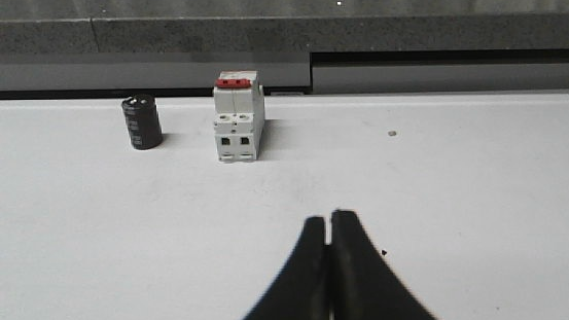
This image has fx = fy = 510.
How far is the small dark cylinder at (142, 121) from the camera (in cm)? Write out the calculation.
Real size ~ 5.3 cm
Opposite edges: (136, 95), (149, 149)
Size in pixels = sqrt((149 - 136)**2 + (149 - 95)**2) = 56 px
Distance = focal length * real size / size in pixels = 510 * 5.3 / 56 = 48.3 cm
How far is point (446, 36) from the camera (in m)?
0.533
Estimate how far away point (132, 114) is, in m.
0.474
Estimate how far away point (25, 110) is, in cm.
57.1
